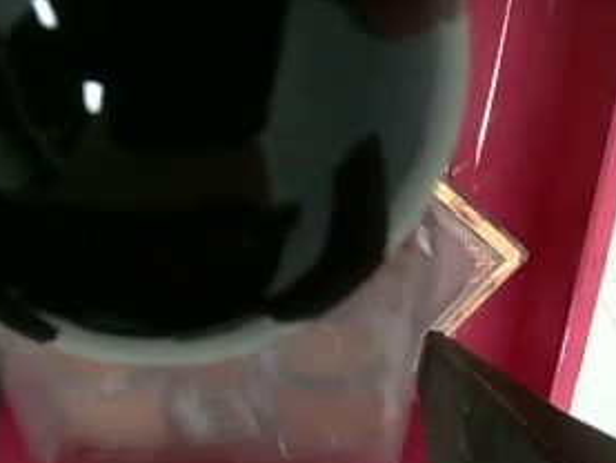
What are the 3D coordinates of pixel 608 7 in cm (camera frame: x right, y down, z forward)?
(5.5, -4.1, 16.6)

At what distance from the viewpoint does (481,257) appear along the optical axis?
0.177 m

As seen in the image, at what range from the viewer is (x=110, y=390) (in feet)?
0.537

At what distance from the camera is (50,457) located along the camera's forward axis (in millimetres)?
166

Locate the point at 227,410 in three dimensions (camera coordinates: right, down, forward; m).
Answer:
(-0.016, 0.035, 0.170)

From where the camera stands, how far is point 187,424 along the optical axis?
0.169m

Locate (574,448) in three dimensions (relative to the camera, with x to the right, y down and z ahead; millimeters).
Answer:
(29, 24, 97)

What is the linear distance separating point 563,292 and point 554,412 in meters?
0.070

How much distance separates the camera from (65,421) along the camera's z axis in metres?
0.164

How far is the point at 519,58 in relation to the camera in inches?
7.43

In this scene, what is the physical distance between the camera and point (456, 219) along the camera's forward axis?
0.573 feet

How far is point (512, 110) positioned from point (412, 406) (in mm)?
67

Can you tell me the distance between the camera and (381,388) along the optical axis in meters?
0.175

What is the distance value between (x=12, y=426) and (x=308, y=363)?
0.197 feet

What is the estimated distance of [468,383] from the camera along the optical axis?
0.404 ft
